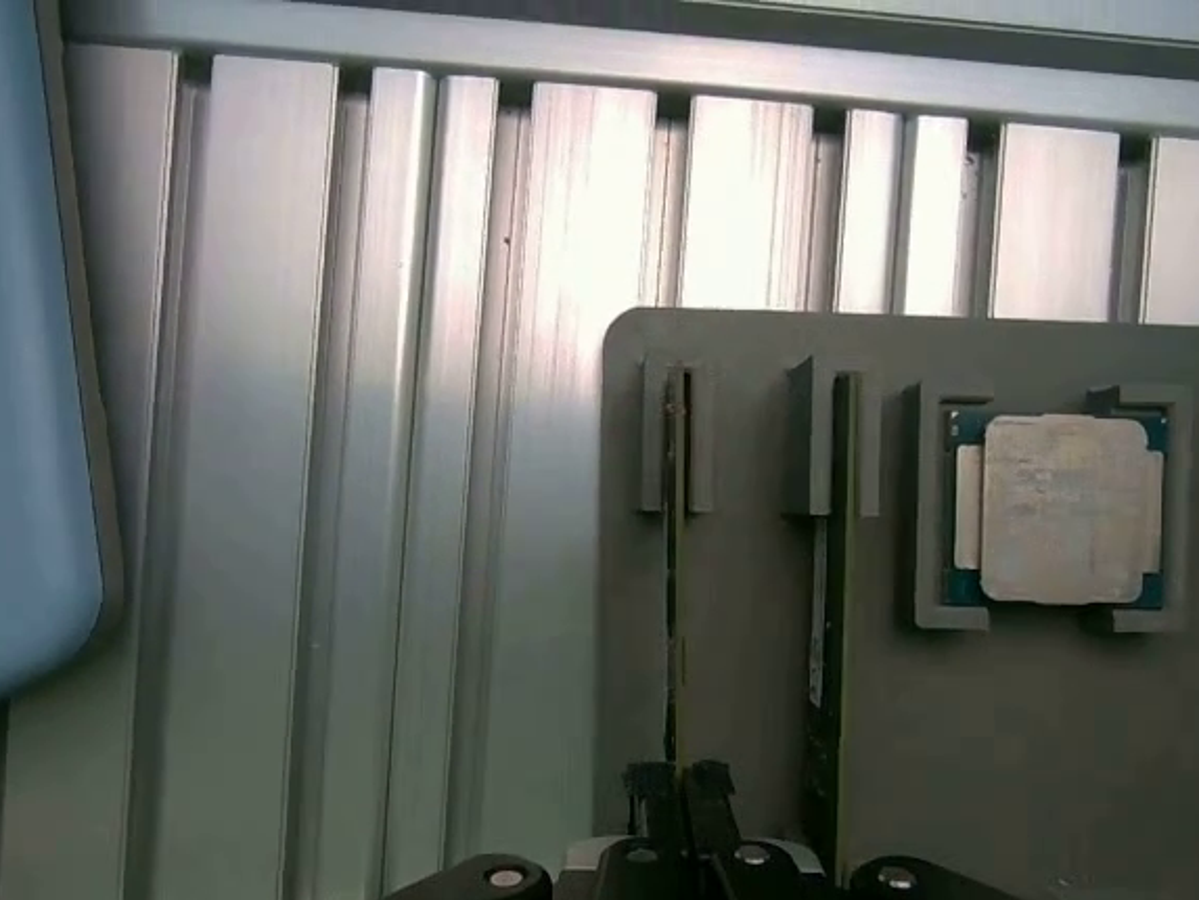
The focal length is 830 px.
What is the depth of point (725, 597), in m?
0.20
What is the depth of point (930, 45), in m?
0.21
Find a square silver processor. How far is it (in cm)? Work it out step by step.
Location: (1066, 534)
Edges: (1064, 602), (1073, 414)
Size in pixels = √((1073 - 1064)² + (602 - 414)²) = 188 px
Real size ≈ 4.3 cm
Depth = focal length · real size / size in pixels = 830 · 4.3 / 188 = 19.0 cm
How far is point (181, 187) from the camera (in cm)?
20.3
